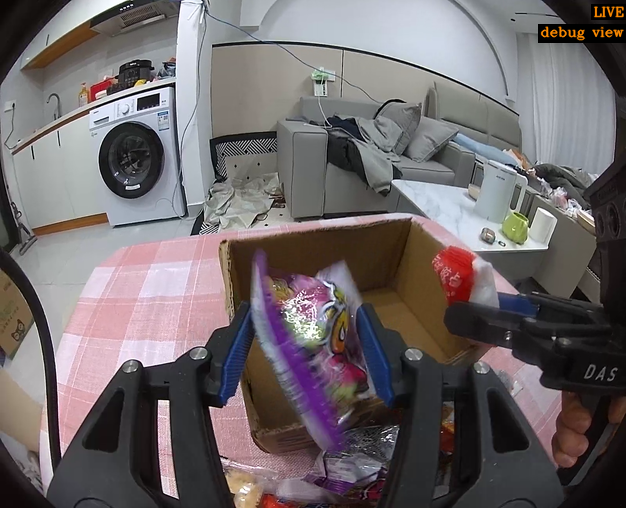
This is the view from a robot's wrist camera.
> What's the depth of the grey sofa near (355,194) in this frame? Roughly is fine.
1.8 meters
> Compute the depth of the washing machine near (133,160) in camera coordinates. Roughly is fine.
1.5 meters
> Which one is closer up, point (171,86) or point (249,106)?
point (171,86)
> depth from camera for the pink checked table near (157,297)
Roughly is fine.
0.4 meters
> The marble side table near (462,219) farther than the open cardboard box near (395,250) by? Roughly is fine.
0.6 meters
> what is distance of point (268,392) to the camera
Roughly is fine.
0.2 meters
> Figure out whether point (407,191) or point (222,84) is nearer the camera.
point (407,191)
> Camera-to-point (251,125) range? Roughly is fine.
2.1 meters
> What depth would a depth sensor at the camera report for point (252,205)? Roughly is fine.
1.9 meters
